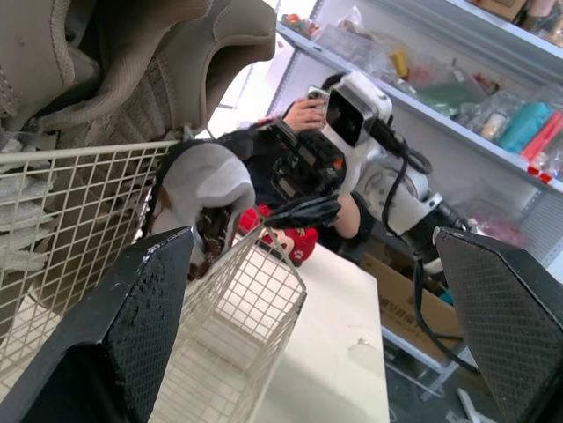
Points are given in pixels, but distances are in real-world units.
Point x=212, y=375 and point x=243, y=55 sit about 275 millimetres from each other.
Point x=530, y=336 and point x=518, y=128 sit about 1580 millimetres from each other.
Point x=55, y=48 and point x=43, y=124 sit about 33 millimetres from each other.
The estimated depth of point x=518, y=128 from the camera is 1337 millimetres.
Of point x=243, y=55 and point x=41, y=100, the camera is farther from point x=243, y=55.
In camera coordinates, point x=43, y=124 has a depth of 136 millimetres.
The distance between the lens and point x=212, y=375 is 320 millimetres.
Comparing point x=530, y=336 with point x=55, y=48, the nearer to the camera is point x=530, y=336.
